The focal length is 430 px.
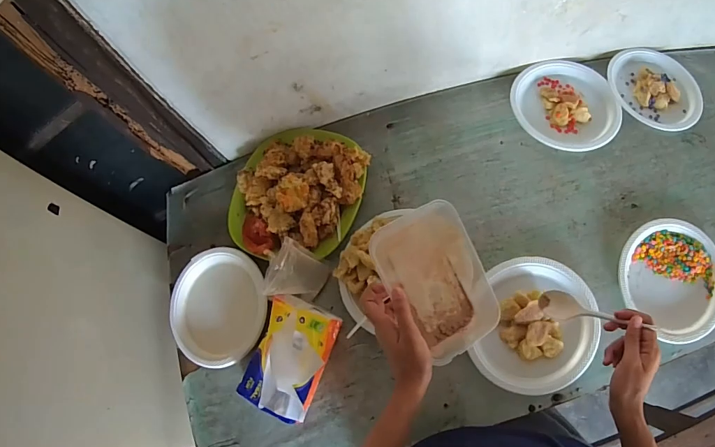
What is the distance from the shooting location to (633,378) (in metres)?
0.353

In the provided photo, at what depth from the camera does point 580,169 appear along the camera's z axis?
2.208ft

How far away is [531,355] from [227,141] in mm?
653

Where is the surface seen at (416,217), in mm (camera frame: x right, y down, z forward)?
(72, -7, 526)

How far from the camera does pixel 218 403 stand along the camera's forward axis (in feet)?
2.248

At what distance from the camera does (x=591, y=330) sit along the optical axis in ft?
1.862

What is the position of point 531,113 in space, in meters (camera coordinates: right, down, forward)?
(0.304, -0.207, 0.717)

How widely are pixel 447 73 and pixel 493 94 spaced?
10.3 centimetres

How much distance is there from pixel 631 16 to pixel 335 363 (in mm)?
812

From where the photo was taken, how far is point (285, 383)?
0.579 metres

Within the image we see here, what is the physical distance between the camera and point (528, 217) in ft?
2.179

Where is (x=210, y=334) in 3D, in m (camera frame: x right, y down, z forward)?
(-0.264, 0.181, 0.704)

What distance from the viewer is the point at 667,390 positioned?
3.652 ft

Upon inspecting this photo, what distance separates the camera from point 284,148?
0.781 m

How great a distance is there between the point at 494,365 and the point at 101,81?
0.748 meters

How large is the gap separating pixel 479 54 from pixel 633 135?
0.322 meters

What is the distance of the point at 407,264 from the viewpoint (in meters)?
0.512
